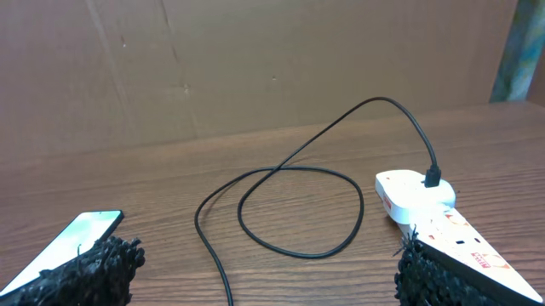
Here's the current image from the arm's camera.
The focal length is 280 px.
The range from the camera to the phone is 39.9 cm.
